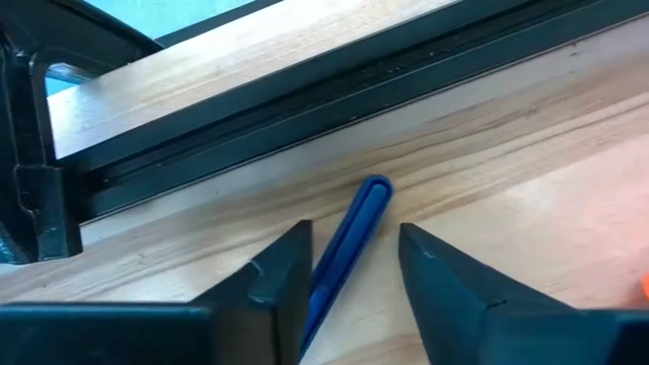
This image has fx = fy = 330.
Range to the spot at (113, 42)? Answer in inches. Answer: about 4.0 inches
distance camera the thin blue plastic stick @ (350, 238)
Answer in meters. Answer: about 0.102 meters
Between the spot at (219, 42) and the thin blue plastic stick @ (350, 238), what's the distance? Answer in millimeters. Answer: about 69 millimeters
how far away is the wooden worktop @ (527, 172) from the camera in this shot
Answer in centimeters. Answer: about 10.0 centimeters
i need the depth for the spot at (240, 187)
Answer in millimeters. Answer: about 106 millimeters
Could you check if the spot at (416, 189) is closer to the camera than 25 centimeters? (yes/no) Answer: yes
